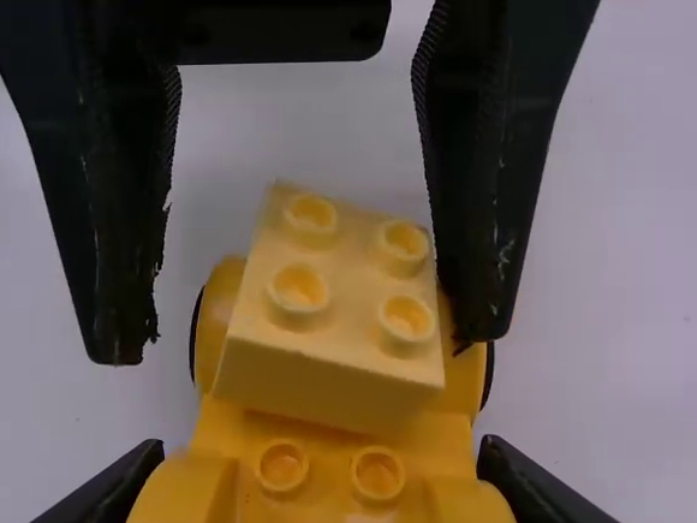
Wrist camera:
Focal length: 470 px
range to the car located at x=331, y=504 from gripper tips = 1.9 cm
